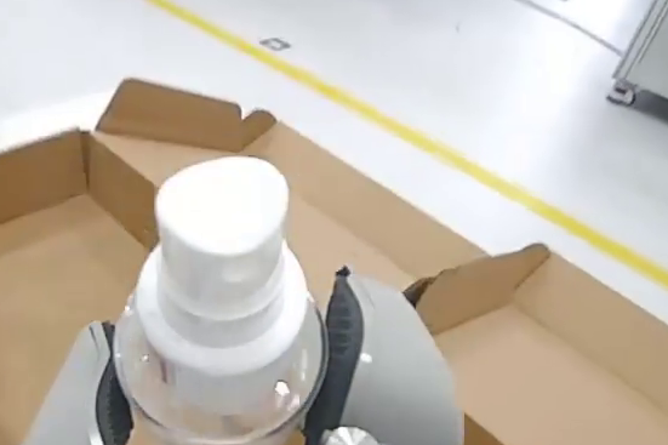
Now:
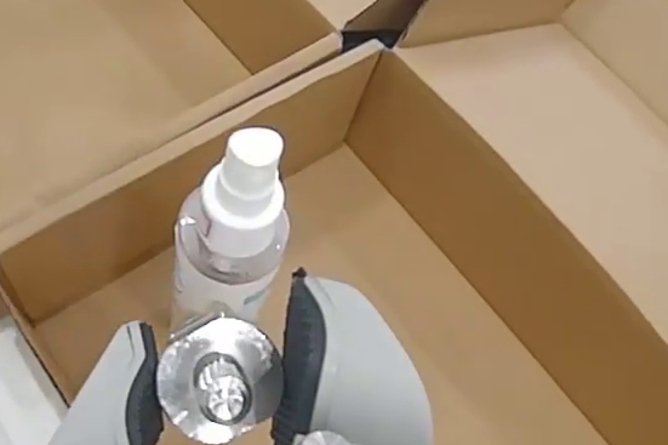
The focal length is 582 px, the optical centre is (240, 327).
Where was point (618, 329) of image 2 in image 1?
out of view
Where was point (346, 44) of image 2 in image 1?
hidden
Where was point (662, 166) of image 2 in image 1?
[622, 414]
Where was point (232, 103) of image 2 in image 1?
hidden
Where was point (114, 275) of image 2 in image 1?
out of view
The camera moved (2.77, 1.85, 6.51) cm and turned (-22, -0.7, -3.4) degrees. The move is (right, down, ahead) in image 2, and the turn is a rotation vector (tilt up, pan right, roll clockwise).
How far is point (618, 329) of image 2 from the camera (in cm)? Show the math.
Match in image 1: out of view, so can't triangulate
Depth: about 25.1 cm
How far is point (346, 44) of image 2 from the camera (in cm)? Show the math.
Match in image 1: hidden, so can't triangulate
Depth: about 27.7 cm
